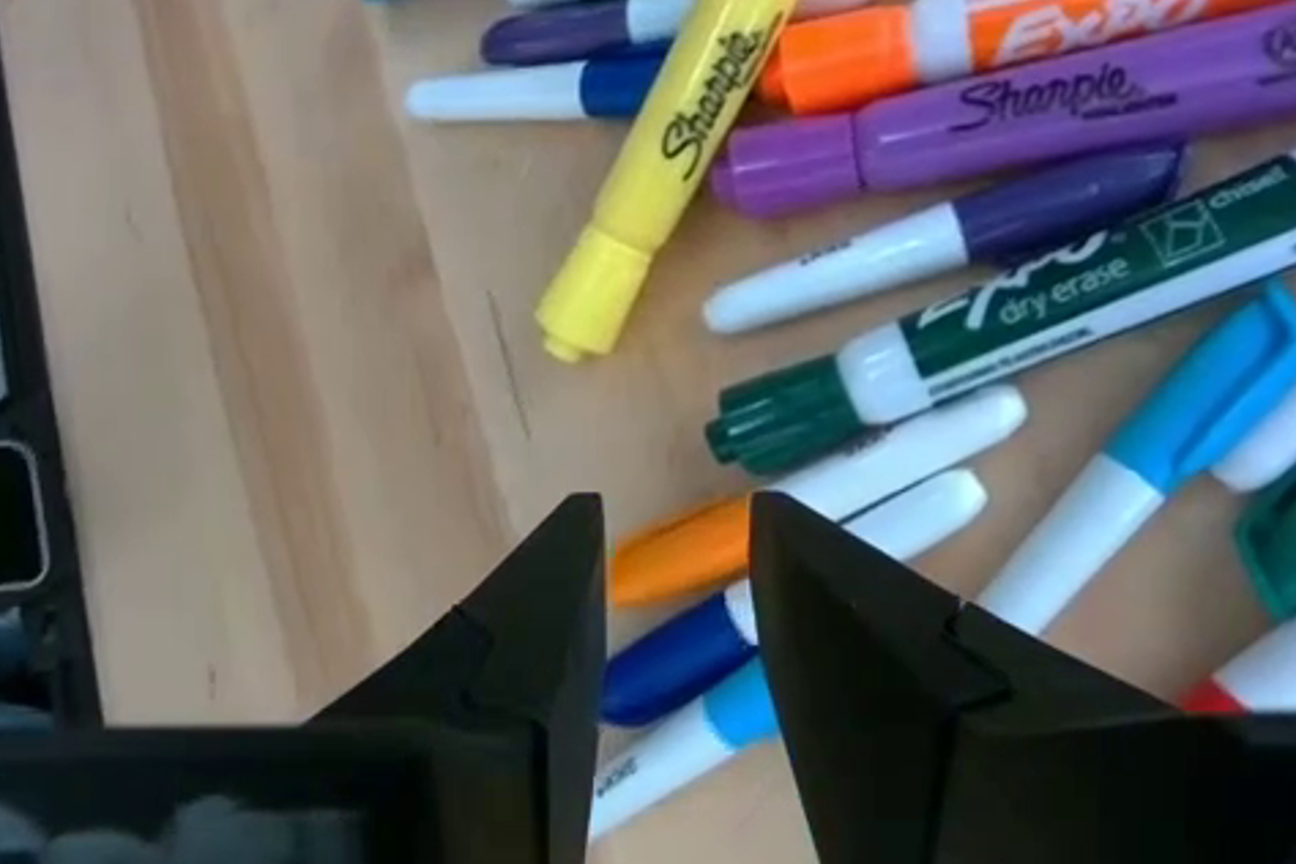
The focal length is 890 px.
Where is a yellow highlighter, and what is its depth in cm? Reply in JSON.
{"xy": [720, 47], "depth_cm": 16.5}
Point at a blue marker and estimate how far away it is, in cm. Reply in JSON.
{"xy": [1212, 397], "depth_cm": 13.9}
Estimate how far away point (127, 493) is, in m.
0.252
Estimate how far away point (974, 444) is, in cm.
15.5
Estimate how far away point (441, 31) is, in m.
0.225
